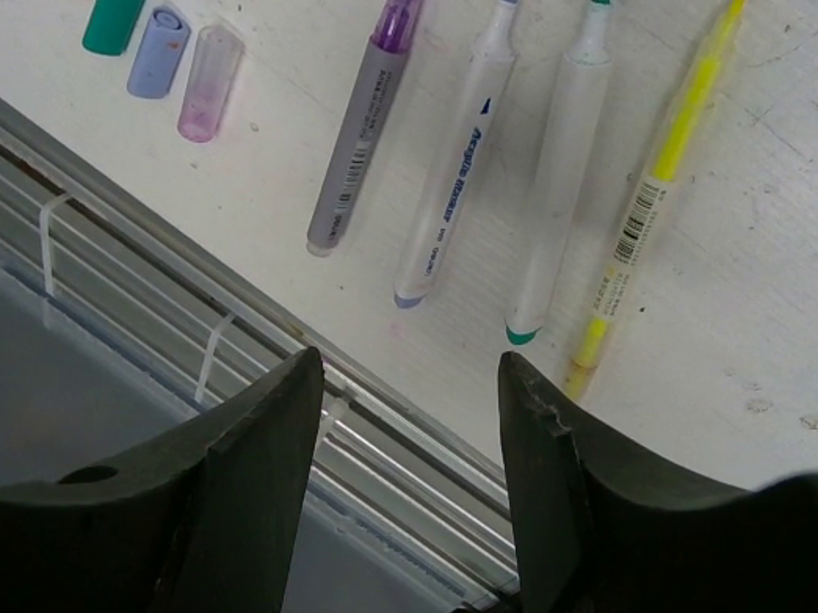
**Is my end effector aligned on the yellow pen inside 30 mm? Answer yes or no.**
No.

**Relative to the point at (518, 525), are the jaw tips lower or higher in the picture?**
Higher.

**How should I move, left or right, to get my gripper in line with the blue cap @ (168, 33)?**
Left.

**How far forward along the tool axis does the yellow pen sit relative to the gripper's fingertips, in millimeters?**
49 mm.

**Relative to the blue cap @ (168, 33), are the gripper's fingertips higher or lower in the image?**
Lower.

